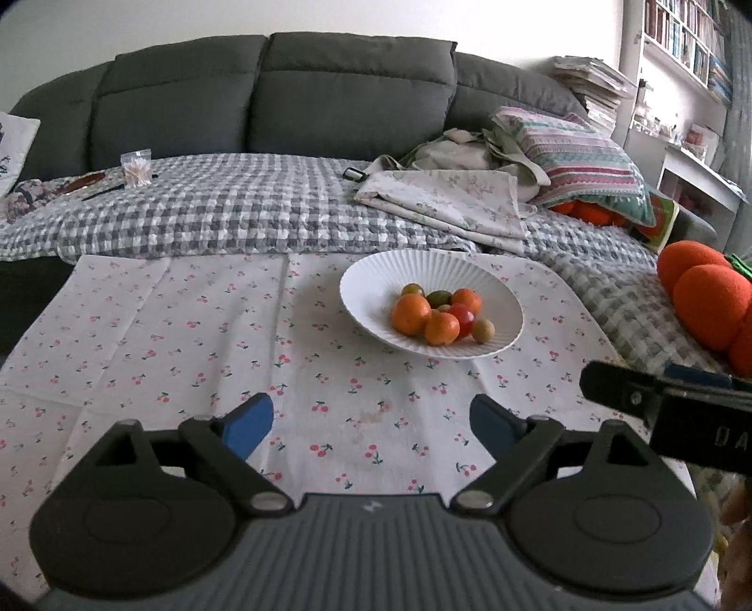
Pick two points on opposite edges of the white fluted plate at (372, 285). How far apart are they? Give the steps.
Real span ~ 21.6 cm
Edge pixels: (341, 280), (522, 326)
Span in the image = sqrt((522 - 341)**2 + (326 - 280)**2) = 187 px
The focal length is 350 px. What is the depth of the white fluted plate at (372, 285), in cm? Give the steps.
Distance = focal length * real span / span in the image = 350 * 21.6 / 187 = 40.4 cm
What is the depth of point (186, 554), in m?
0.041
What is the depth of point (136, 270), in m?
0.454
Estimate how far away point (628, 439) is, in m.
0.072
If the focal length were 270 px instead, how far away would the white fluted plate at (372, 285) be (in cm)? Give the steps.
Distance = focal length * real span / span in the image = 270 * 21.6 / 187 = 31.2 cm
